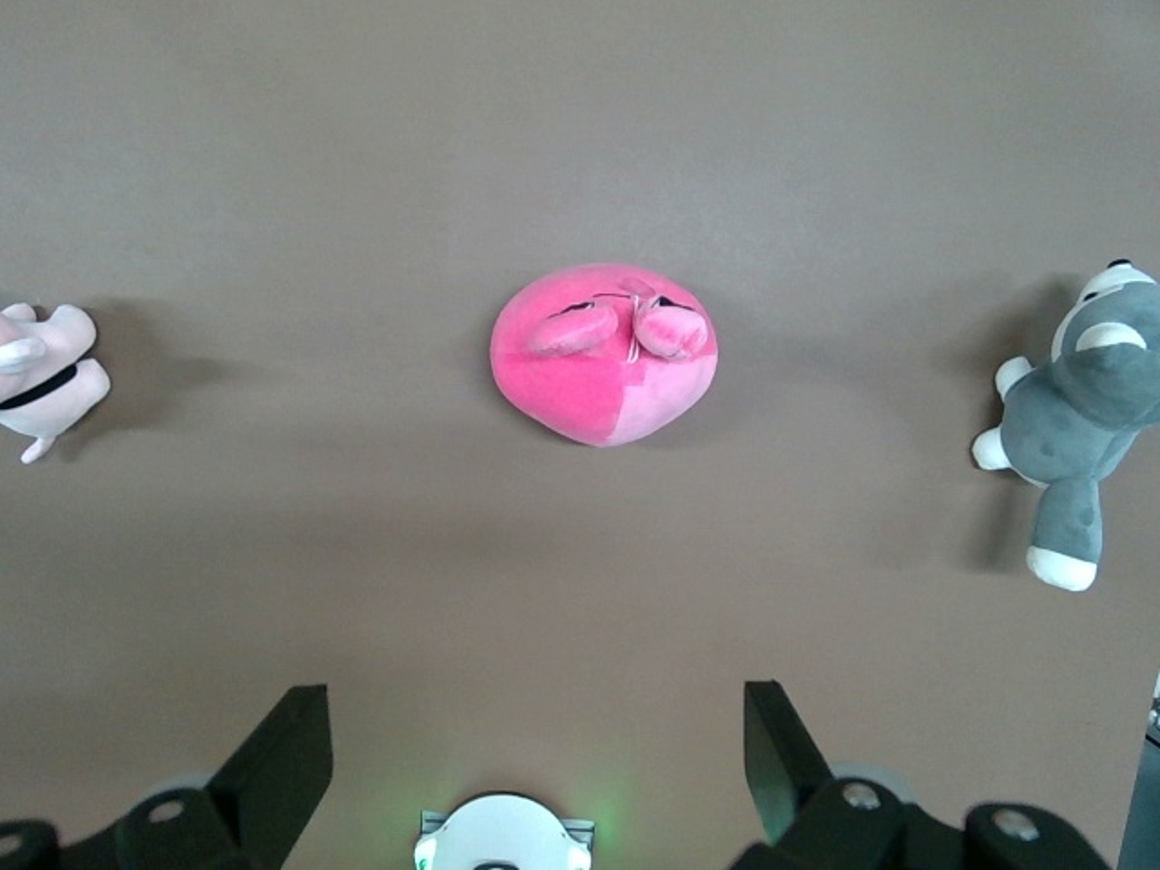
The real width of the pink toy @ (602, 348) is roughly 18.4 cm.
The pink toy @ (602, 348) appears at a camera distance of 51.6 cm.
